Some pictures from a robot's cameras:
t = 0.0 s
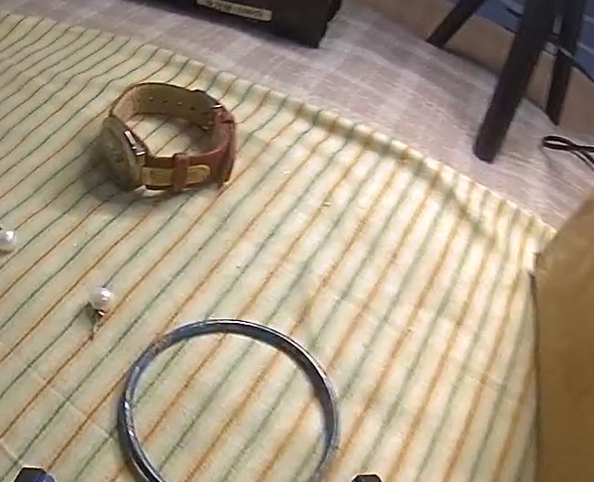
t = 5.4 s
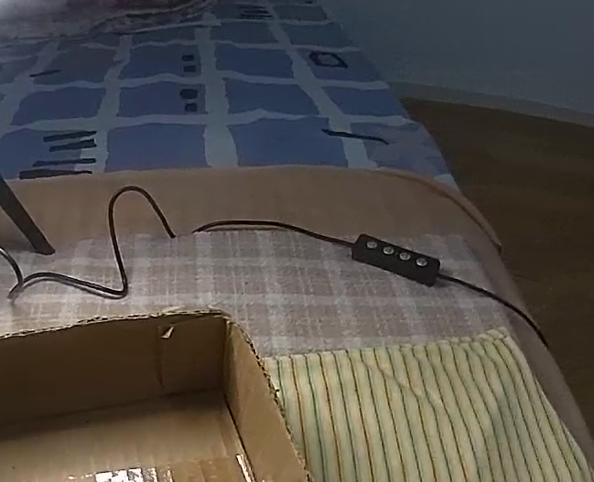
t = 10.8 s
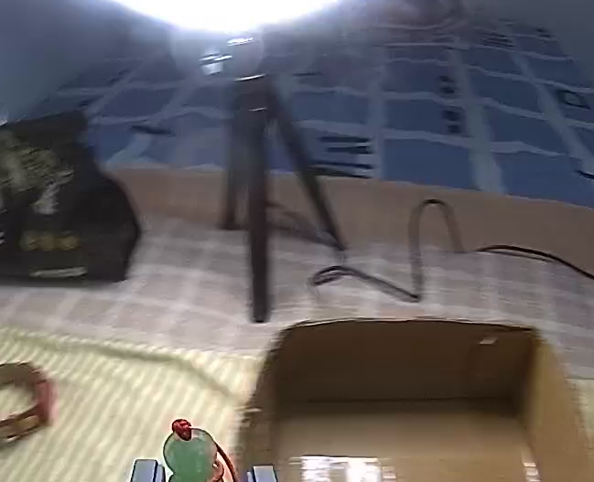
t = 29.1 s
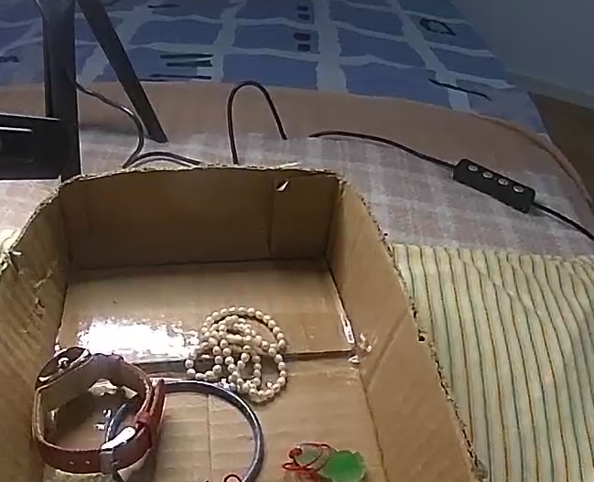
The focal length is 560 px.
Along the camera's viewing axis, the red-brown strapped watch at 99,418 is 24.1 centimetres out.
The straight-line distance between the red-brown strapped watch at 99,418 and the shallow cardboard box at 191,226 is 12.4 centimetres.
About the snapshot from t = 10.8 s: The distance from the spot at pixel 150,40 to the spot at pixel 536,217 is 91.9 centimetres.
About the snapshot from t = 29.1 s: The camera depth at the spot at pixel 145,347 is 27.5 centimetres.
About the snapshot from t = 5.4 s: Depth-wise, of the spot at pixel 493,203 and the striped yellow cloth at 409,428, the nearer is the striped yellow cloth at 409,428.
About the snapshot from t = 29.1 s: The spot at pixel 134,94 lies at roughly 44.4 centimetres from the camera.
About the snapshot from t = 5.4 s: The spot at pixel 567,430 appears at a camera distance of 31.9 centimetres.
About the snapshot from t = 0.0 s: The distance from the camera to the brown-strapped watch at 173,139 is 25.5 centimetres.
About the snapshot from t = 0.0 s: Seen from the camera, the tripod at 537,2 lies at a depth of 28.9 centimetres.
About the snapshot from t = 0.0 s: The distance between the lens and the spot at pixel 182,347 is 18.5 centimetres.
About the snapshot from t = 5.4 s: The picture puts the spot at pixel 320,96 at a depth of 78.7 centimetres.
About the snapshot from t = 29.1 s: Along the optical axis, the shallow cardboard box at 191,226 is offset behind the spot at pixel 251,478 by 9.5 centimetres.
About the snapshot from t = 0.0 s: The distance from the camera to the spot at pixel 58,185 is 22.2 centimetres.
